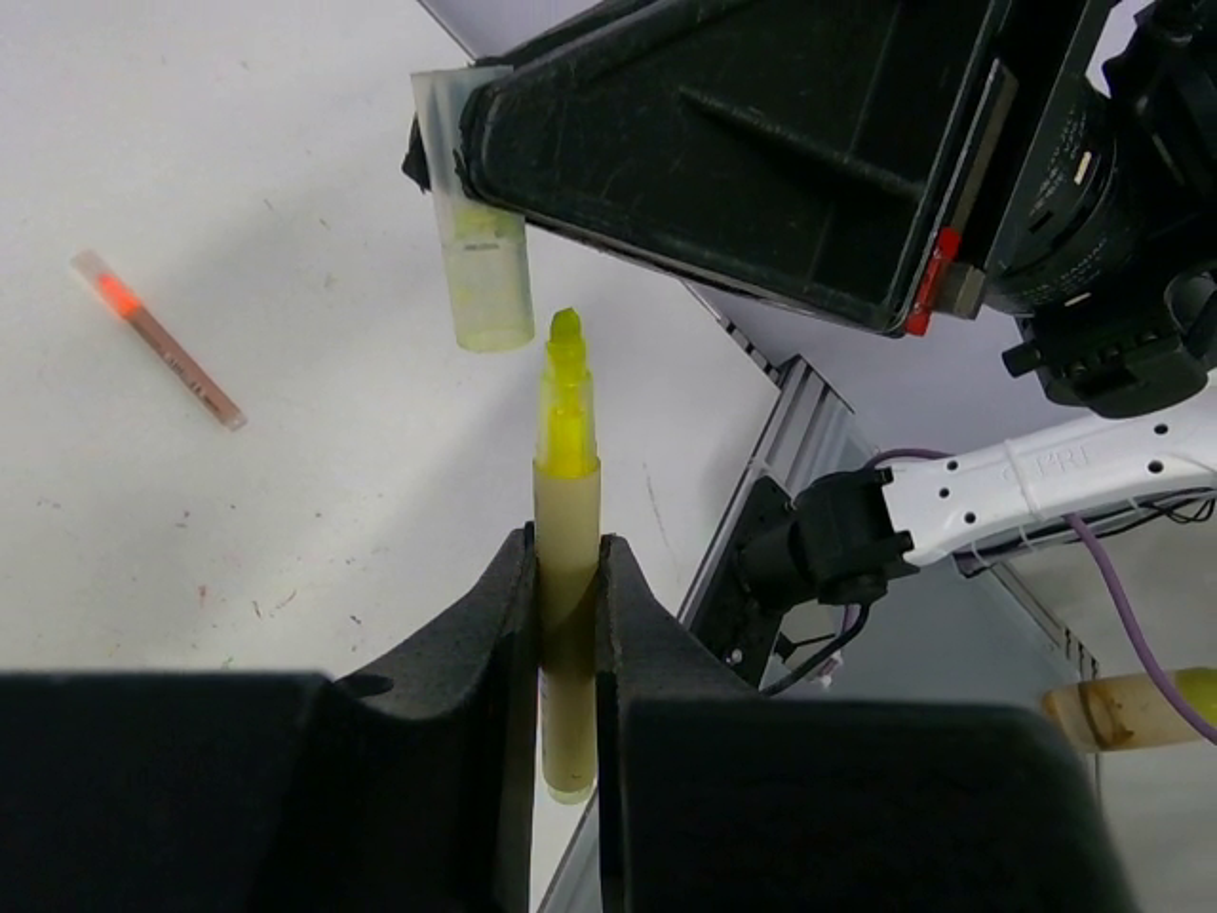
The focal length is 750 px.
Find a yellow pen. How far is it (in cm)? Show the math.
Location: (563, 470)
Opposite edges: (537, 557), (598, 557)
Span in the image = 598 - 537 = 61 px
Actual span ≈ 1.0 cm
Depth = focal length × actual span / span in the image = 750 × 1.0 / 61 = 12.3 cm
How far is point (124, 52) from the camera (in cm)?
46.4
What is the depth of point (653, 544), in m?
0.573
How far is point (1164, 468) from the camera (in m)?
0.415
